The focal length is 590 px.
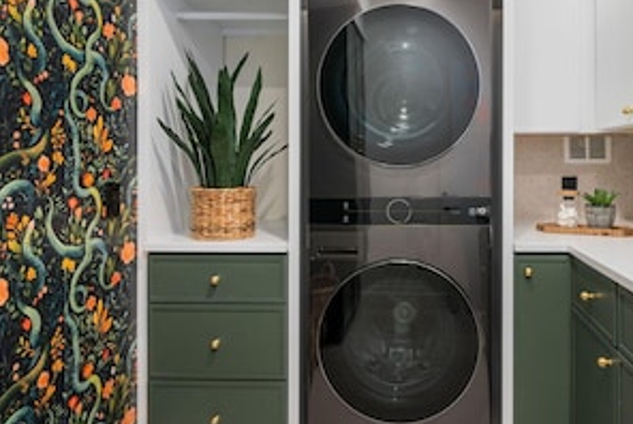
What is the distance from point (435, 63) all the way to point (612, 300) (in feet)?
3.22

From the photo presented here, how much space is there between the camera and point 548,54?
2.37 meters

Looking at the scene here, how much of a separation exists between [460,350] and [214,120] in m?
1.22

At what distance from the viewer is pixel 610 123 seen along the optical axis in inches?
86.2

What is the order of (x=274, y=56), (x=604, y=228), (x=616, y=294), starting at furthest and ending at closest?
1. (x=274, y=56)
2. (x=604, y=228)
3. (x=616, y=294)

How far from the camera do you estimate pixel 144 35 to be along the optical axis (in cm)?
224

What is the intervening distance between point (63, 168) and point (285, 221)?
1.03m

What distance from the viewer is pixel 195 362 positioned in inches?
92.1

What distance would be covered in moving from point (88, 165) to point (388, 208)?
0.98 m

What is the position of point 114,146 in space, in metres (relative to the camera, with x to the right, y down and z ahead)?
(-0.67, -0.24, 2.14)

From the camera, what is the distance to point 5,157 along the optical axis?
5.41 ft

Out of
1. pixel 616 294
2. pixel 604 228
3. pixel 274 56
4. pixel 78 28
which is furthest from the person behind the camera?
pixel 274 56

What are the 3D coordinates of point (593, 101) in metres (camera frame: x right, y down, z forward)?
(1.19, -0.47, 2.35)

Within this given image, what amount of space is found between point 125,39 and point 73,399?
3.86 ft

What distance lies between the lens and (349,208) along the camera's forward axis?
215 centimetres

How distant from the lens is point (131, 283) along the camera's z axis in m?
2.30

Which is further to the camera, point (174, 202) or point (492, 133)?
point (174, 202)

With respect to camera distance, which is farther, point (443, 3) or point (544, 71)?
point (544, 71)

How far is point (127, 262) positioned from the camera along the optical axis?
7.42 feet

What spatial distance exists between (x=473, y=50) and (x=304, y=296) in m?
1.08

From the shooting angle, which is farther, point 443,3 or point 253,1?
point 253,1

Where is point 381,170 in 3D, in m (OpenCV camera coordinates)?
(0.25, -0.16, 2.11)

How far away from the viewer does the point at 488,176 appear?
204 cm
